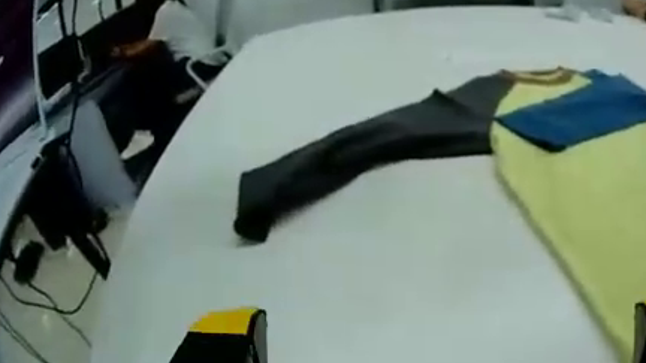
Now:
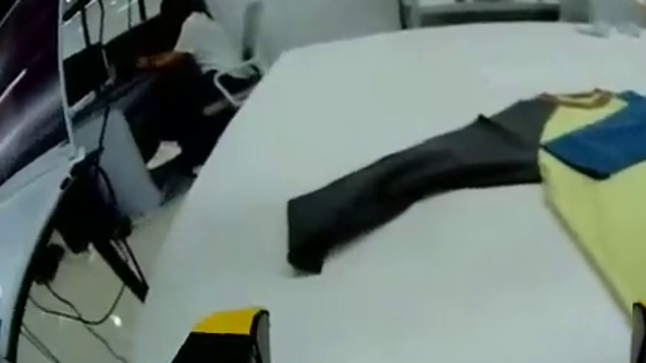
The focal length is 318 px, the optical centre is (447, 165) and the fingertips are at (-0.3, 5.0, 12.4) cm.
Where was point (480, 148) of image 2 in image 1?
[431, 121]
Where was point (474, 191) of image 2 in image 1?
[421, 163]
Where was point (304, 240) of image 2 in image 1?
[251, 210]
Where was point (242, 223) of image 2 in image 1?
[197, 197]
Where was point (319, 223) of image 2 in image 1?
[266, 194]
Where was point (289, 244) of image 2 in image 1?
[237, 214]
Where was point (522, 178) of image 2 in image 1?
[472, 150]
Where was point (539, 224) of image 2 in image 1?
[486, 196]
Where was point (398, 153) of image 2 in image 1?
[350, 125]
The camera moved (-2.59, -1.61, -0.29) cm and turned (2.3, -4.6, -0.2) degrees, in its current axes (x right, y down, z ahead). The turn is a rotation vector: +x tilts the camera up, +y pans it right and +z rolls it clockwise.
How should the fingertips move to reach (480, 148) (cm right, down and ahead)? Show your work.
Match in image 1: (431, 121)
Lens distortion: small
Corrected for the turn = (431, 121) rotated by (-2.3, 4.6, 0.2) degrees = (457, 134)
Shift in x = 457 - 480 = -23 px
Pixels from centre = 457 - 447 = 10 px
Depth = (focal length × move right - pixels from centre × move ahead) / shift = (318 × (-2.59) - 10 × (-0.29)) / (-23) = (-823.62 - (-2.9)) / (-23) = -820.72 / (-23) = 35.7 cm
Right of the camera = (x - centre x) × depth / focal length = (480 - 447) × 35.7 / 318 = 3.7 cm
Down from the camera = (y - centre y) × depth / focal length = (148 - 165) × 35.7 / 318 = -1.9 cm
From the fingertips = (right, down, depth) - fingertips = (3.7, -1.9, 35.7) - (-0.3, 5.0, 12.4) = (4.0, -6.9, 23.3) cm
Between the fingers? no
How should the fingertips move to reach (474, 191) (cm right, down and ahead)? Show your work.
Match in image 1: (421, 163)
Lens distortion: small
Corrected for the turn = (421, 163) rotated by (-2.3, 4.6, 0.2) degrees = (447, 176)
Shift in x = 447 - 474 = -27 px
Pixels from centre = 447 - 447 = 0 px
Depth = (focal length × move right - pixels from centre × move ahead) / shift = (318 × (-2.59) - 0 × (-0.29)) / (-27) = (-823.62 - 0) / (-27) = -823.62 / (-27) = 30.5 cm
Right of the camera = (x - centre x) × depth / focal length = (474 - 447) × 30.5 / 318 = 2.6 cm
Down from the camera = (y - centre y) × depth / focal length = (191 - 165) × 30.5 / 318 = 2.5 cm
From the fingertips = (right, down, depth) - fingertips = (2.6, 2.5, 30.5) - (-0.3, 5.0, 12.4) = (2.9, -2.5, 18.1) cm
Between the fingers? no
